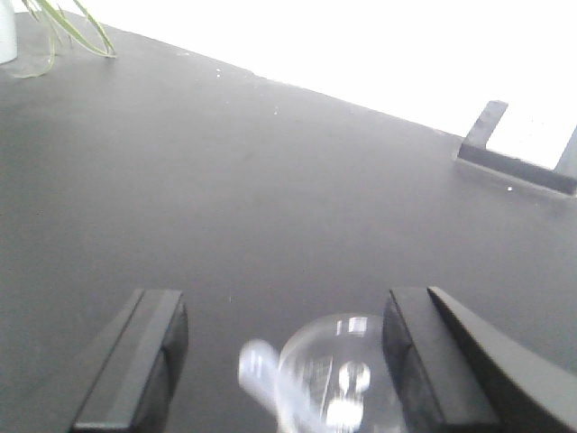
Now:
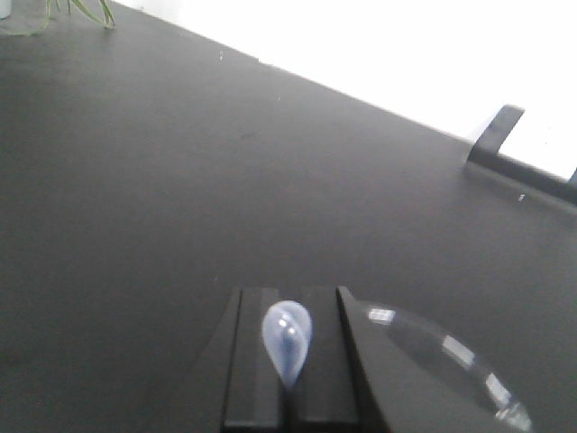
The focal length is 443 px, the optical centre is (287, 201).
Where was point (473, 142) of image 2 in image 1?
[462, 139]
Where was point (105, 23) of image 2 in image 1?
[106, 53]
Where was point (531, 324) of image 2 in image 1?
[515, 313]
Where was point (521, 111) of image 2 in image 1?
[505, 106]
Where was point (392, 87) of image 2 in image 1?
[382, 89]
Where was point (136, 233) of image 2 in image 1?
[155, 263]
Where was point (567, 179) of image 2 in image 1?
[552, 168]
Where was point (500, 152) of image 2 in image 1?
[487, 146]
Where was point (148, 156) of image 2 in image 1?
[158, 187]
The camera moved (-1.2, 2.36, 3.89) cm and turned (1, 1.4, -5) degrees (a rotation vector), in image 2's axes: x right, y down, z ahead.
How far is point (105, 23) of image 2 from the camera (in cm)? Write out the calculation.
In image 1: (106, 53)
Lens distortion: small
Without the rotation = (106, 53) rotated by (-1, -1.4, 5) degrees = (108, 44)
Disparity in y = 44 − 23 = 21 px
Pixels from centre = 44 − 201 = -157 px
Depth = (focal length × move down − pixels from centre × move ahead) / disparity = (443 × 2.36 − (-157) × 3.89) / 21 = (1045.48 − (-610.73)) / 21 = 1656.21 / 21 = 78.9 cm
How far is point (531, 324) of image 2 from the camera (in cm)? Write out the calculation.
In image 1: (515, 313)
Lens distortion: small
Without the rotation = (515, 313) rotated by (-1, -1.4, 5) degrees = (492, 339)
Disparity in x = 492 − 531 = -39 px
Pixels from centre = 492 − 287 = 205 px
Depth = (focal length × move right − pixels from centre × move ahead) / disparity = (443 × (-1.2) − 205 × 3.89) / (-39) = (-531.6 − 797.45) / (-39) = -1329.05 / (-39) = 34.1 cm
